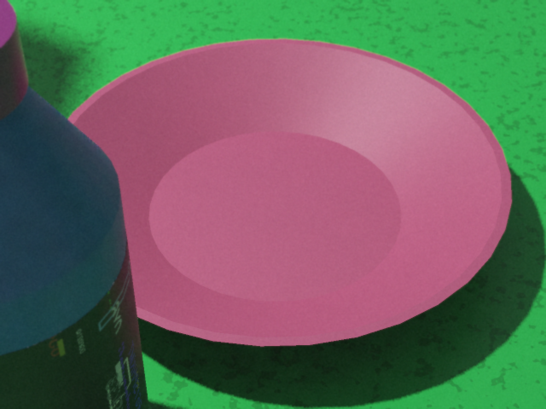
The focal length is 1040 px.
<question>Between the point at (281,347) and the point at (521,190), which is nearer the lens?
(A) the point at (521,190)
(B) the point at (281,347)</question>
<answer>(B) the point at (281,347)</answer>
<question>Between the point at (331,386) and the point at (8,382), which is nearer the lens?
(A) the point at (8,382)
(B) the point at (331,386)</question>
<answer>(A) the point at (8,382)</answer>
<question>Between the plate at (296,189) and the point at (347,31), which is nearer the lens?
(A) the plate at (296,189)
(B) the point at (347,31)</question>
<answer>(A) the plate at (296,189)</answer>
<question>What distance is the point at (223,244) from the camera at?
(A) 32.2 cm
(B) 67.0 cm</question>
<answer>(A) 32.2 cm</answer>
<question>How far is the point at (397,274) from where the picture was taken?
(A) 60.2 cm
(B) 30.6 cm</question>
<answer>(B) 30.6 cm</answer>
